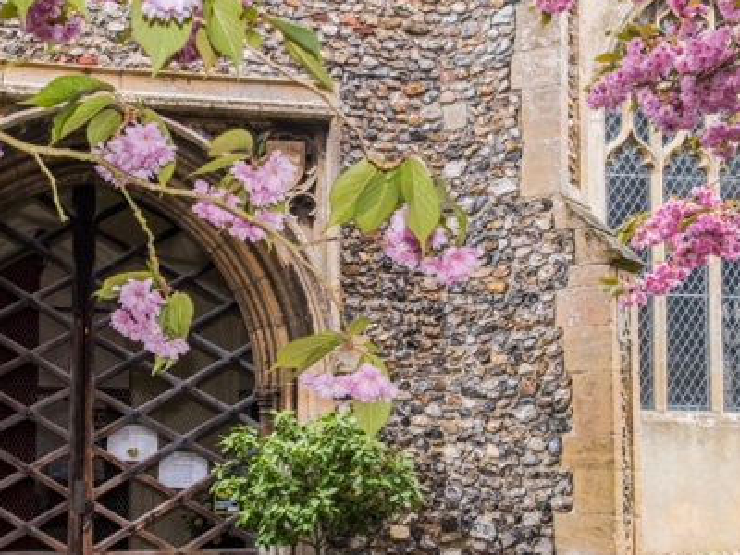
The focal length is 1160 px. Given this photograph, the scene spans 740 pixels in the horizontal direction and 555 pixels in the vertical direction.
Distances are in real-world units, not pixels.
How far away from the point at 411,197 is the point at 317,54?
0.36m

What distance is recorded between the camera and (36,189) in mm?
6772

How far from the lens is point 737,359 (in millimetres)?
12997

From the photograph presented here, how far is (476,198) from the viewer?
277 inches

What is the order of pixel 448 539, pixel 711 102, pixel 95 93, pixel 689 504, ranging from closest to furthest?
pixel 95 93 → pixel 711 102 → pixel 448 539 → pixel 689 504

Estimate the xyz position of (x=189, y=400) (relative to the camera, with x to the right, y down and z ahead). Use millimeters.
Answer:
(-1137, 777, 7220)

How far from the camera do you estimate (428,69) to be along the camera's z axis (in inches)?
284

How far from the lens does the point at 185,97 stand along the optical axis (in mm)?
6724

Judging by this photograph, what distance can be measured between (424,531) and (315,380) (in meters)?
4.58

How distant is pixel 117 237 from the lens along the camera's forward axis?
7145 mm

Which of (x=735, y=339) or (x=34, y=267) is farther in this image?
(x=735, y=339)

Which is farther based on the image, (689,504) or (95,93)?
(689,504)

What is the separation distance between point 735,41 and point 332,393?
141 inches

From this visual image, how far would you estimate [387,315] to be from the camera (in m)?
6.91

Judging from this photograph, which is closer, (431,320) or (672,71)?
(672,71)

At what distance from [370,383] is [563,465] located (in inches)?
184

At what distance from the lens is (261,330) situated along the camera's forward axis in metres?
7.01

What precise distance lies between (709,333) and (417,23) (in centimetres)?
686

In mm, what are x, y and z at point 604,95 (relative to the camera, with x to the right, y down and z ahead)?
(1093, -858, 5656)

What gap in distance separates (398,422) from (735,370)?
7206 mm

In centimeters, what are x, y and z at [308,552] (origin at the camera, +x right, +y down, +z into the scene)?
(-35, 157, 656)

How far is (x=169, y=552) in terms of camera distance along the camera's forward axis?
22.2ft

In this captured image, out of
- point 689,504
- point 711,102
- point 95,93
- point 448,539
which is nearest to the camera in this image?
point 95,93
